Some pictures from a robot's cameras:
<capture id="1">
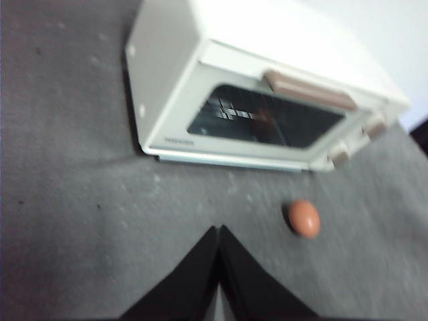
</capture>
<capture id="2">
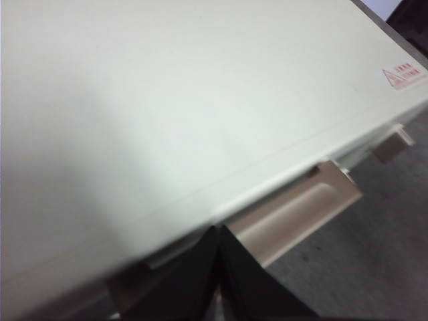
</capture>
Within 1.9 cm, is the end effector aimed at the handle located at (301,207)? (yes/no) no
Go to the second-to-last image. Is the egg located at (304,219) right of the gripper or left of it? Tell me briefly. The egg located at (304,219)? right.
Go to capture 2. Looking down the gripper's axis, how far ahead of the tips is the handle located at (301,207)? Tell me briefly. 2.9 cm.
